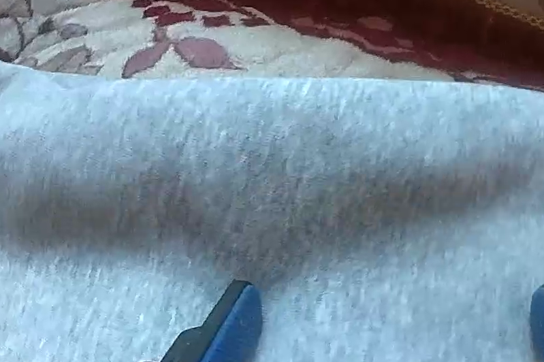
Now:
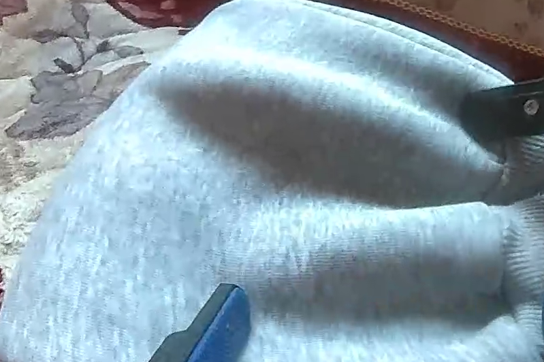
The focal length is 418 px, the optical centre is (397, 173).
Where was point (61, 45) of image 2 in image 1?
[1, 28]
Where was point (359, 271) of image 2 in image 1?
moved
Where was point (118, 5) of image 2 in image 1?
out of view
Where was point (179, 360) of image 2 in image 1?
on the gripper
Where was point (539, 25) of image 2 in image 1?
out of view
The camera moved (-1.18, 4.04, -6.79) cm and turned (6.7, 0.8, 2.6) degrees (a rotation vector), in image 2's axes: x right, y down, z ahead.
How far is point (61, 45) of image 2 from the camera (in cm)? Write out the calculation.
Same point in image 1: (1, 28)
Lens distortion: too large to triangulate
Estimated depth ≈ 26.8 cm
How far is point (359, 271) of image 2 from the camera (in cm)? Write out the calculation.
Same point in image 1: it moved, so can't triangulate
Estimated depth ≈ 11.4 cm
